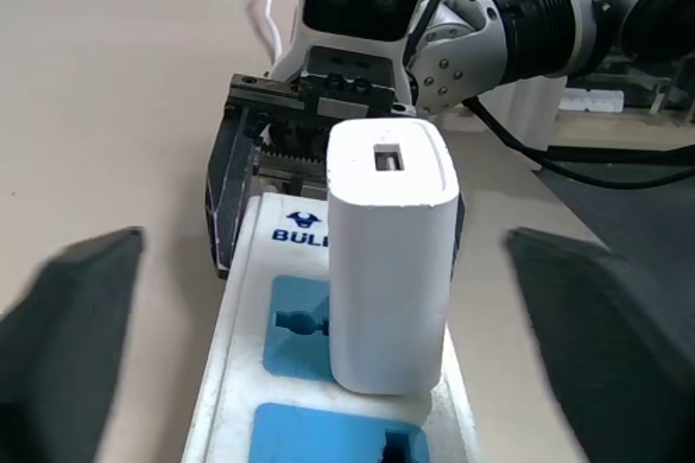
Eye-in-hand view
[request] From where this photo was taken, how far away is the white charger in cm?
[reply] 10.0
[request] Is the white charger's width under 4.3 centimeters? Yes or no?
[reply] Yes.
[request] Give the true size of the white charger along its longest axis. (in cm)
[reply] 6.0
